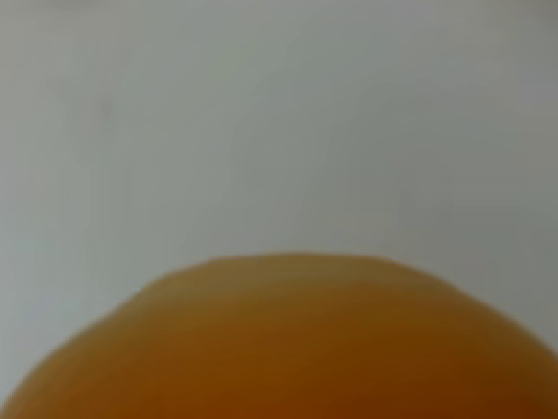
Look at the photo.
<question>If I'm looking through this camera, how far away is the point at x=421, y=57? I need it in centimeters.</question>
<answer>19.8</answer>
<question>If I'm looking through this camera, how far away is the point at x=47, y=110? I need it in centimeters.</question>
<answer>19.6</answer>
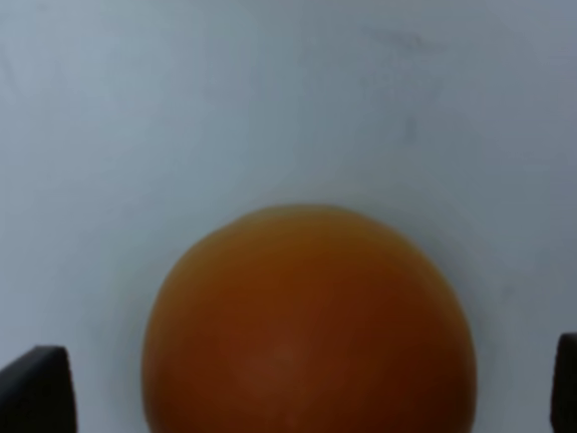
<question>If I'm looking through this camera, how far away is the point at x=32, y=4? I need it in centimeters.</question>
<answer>13.6</answer>
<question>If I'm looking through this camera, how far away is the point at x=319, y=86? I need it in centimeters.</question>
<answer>14.1</answer>
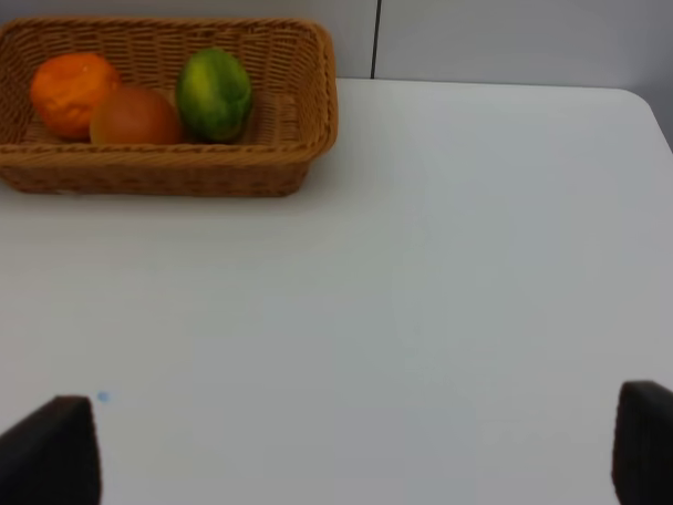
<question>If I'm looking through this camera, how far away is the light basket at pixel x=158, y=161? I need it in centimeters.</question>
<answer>47.7</answer>
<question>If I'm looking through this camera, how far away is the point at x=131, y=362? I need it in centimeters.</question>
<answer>43.5</answer>
